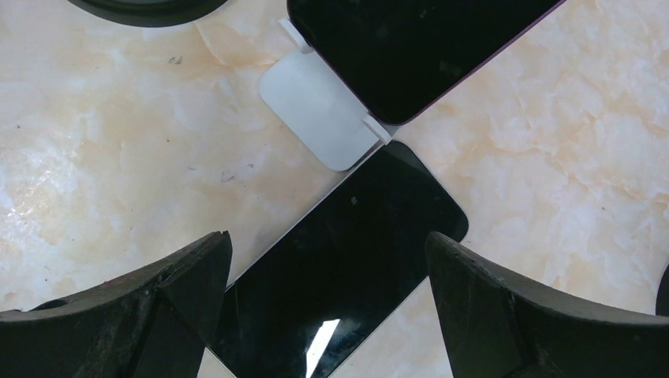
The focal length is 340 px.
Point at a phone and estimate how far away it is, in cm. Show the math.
Pixel: (308, 303)
Edge pixels: (291, 230), (380, 323)
Span in the image = sqrt((380 - 291)^2 + (323 - 230)^2) = 129 px
Physical span: about 7.0 cm
Distance = focal length * physical span / span in the image = 340 * 7.0 / 129 = 18.4 cm
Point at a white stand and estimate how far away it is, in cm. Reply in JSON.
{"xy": [305, 92], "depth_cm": 18.0}
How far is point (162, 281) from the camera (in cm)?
9.0
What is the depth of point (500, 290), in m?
0.083
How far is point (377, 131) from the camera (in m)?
0.142
